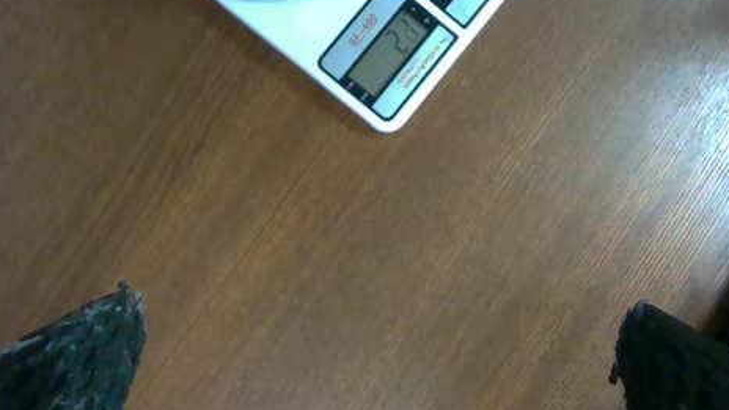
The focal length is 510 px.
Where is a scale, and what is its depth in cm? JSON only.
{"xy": [373, 11], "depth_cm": 30.2}
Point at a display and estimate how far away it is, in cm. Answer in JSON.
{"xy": [404, 35], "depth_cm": 30.4}
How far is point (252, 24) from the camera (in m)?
0.299
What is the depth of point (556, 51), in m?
0.322
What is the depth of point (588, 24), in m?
0.323
